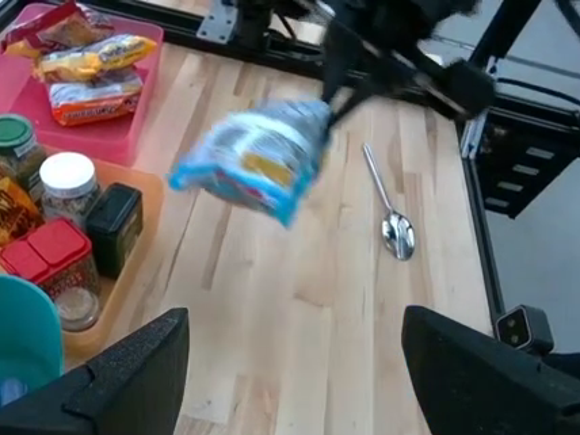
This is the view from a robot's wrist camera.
If the camera had to face the white-lidded jar located at (69,180) squarely, which way would it rotate, left or right?
left
Which way should the white-lidded jar located at (69,180) be pushed to move it toward the middle of the photo, left or right?
right
